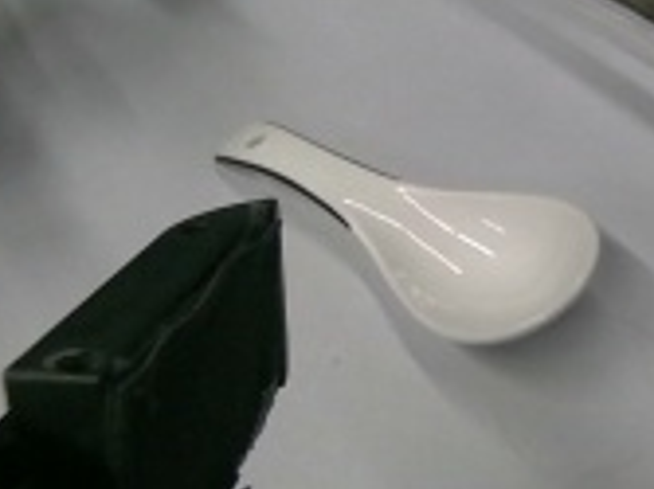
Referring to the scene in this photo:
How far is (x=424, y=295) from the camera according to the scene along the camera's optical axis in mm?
200

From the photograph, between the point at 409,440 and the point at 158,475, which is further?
the point at 409,440

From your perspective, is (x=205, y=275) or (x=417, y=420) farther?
(x=417, y=420)

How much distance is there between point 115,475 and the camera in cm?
6.7

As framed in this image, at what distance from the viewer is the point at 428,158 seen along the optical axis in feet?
0.79

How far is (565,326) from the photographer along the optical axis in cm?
19.1

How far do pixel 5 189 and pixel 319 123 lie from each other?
0.342ft

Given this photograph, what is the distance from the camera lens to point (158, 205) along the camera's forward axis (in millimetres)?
268

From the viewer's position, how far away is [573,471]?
0.17 metres

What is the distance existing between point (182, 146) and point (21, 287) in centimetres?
6.0

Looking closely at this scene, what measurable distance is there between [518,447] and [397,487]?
27mm

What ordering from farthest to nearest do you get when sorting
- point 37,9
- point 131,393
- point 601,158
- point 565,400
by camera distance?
point 37,9 → point 601,158 → point 565,400 → point 131,393

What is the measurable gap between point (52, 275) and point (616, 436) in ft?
0.55

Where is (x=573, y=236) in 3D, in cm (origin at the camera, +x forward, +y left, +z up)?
(18.5, -5.5, 0.1)

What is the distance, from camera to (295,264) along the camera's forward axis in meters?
0.23

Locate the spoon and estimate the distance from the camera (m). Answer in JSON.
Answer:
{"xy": [448, 236], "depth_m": 0.206}

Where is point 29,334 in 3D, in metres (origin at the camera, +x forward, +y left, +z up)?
(0.254, 0.077, -0.023)

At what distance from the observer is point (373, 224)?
8.43 inches
